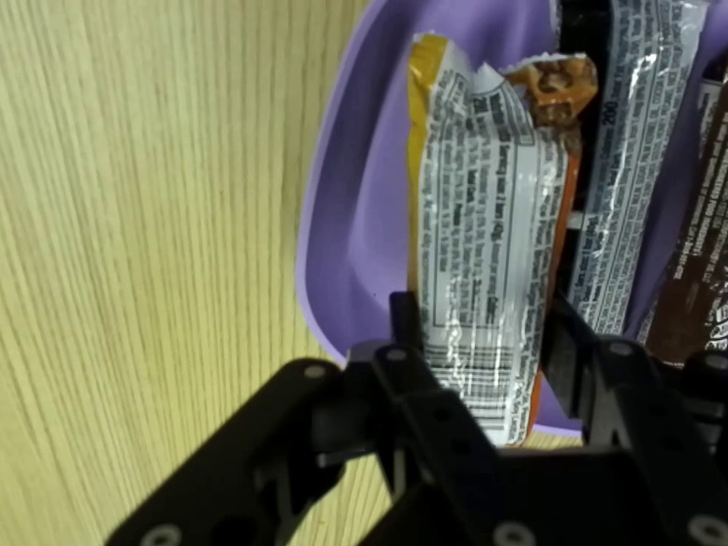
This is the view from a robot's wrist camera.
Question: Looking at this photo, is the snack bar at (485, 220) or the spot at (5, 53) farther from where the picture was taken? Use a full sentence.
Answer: Of the snack bar at (485, 220) and the spot at (5, 53), the one farther from the camera is the spot at (5, 53).

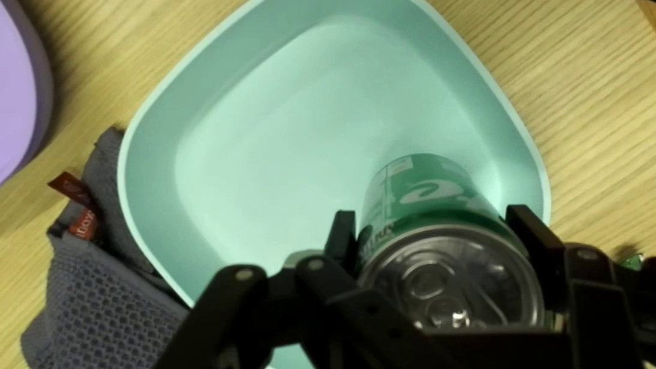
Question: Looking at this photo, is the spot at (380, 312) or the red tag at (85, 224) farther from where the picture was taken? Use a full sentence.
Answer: Of the spot at (380, 312) and the red tag at (85, 224), the one farther from the camera is the red tag at (85, 224).

